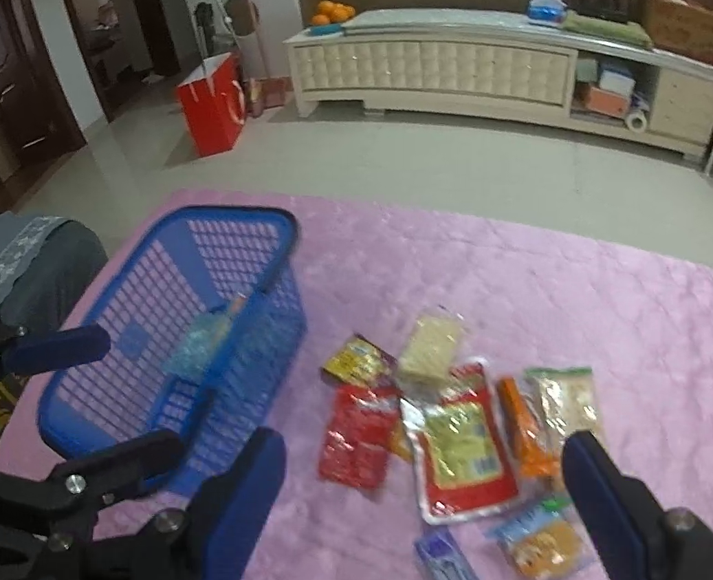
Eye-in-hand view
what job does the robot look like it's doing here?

It looks like it's sorting packaged snacks between the table and a basket.

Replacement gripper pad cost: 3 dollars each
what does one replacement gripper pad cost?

One replacement gripper pad costs 3 dollars.

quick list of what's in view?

blue basket, snack packets, pink tablecloth, gripper, red bag, cream cabinet, oranges

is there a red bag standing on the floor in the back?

Yes, a red bag is standing on the floor in the back.

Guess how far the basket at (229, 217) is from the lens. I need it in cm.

38.5

